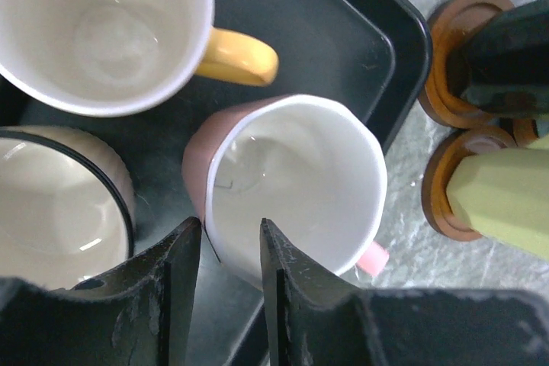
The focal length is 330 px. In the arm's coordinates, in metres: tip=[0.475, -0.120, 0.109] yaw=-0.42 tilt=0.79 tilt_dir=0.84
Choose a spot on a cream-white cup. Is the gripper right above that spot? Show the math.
Cream-white cup: at (27, 194)
Going straight down, the gripper lands at: (197, 191)
Error right in the image ≈ -0.105 m
Error up in the image ≈ 0.004 m
Image right, in the arm's axes = (cos(yaw), sin(yaw)) = (cos(-0.42), sin(-0.42)) = (0.913, -0.408)
Image up, in the arm's axes = (-sin(yaw), cos(yaw)) = (0.408, 0.913)
Move = error right · image right + error up · image up = -0.105 · (0.913, -0.408) + 0.004 · (0.408, 0.913) = (-0.094, 0.046) m
New position = tip + move = (0.475, -0.120) + (-0.094, 0.046) = (0.381, -0.074) m
Distance to move = √((-0.094)² + 0.046²) = 0.105 m
Lined up (within 0.02 m)? 0.105 ≥ 0.02, so no
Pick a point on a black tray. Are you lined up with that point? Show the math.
Black tray: at (350, 45)
Going straight down, the gripper lands at: (197, 191)
Error right in the image ≈ 0.117 m
Error up in the image ≈ 0.109 m
Image right, in the arm's axes = (cos(yaw), sin(yaw)) = (cos(-0.42), sin(-0.42)) = (0.913, -0.408)
Image up, in the arm's axes = (-sin(yaw), cos(yaw)) = (0.408, 0.913)
Move = error right · image right + error up · image up = 0.117 · (0.913, -0.408) + 0.109 · (0.408, 0.913) = (0.151, 0.052) m
New position = tip + move = (0.475, -0.120) + (0.151, 0.052) = (0.626, -0.068) m
Distance to move = √(0.151² + 0.052²) = 0.160 m
Lined up (within 0.02 m)? 0.160 ≥ 0.02, so no
